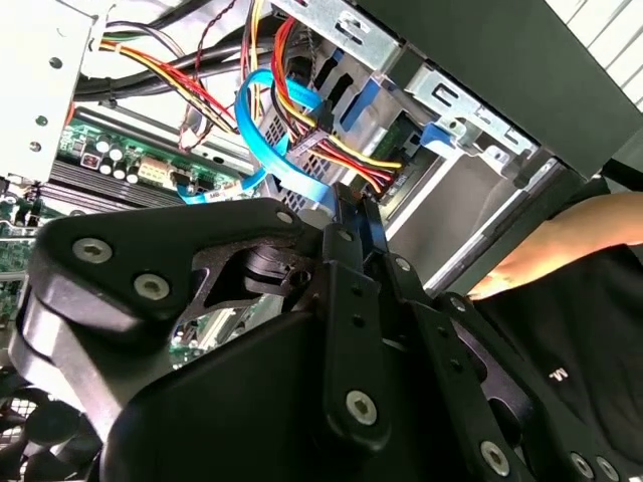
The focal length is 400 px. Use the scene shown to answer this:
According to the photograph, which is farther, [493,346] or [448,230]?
[448,230]

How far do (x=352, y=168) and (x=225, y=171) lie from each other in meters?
0.176

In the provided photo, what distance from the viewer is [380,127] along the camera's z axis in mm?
183

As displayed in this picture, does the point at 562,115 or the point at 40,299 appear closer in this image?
the point at 40,299

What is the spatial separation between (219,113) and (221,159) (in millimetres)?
100

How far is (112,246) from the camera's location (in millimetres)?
74

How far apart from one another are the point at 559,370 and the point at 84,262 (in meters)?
0.658

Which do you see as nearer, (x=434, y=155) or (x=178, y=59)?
(x=434, y=155)

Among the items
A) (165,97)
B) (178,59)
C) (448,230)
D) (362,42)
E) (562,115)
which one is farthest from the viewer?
(165,97)

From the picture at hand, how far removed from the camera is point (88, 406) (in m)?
0.068

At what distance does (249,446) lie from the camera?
59 mm

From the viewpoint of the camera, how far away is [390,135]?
0.622 feet

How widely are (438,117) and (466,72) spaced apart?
1.14 inches

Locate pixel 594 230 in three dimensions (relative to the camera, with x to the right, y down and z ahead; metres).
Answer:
(0.351, -0.011, 0.503)

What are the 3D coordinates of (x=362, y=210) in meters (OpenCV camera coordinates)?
(0.016, -0.011, 0.152)

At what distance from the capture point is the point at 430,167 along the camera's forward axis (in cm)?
19.7

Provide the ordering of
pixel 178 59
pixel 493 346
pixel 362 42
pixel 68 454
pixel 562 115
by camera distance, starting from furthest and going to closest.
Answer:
pixel 68 454
pixel 178 59
pixel 562 115
pixel 362 42
pixel 493 346

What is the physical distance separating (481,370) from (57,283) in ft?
0.329

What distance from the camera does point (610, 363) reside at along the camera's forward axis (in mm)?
544

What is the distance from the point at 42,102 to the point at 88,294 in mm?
92

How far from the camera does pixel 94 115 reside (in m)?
0.274

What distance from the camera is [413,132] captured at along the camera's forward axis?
181 millimetres

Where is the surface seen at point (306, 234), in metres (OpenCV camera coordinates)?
(-0.004, -0.001, 0.120)
